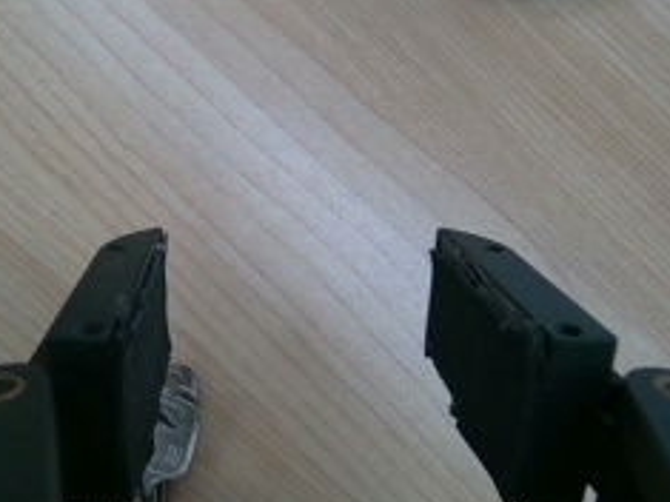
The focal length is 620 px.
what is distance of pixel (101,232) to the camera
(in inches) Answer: about 6.5in
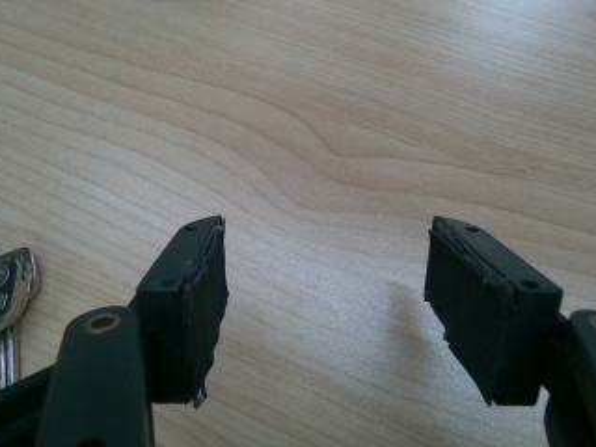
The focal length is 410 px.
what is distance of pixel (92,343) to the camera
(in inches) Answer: about 2.4in
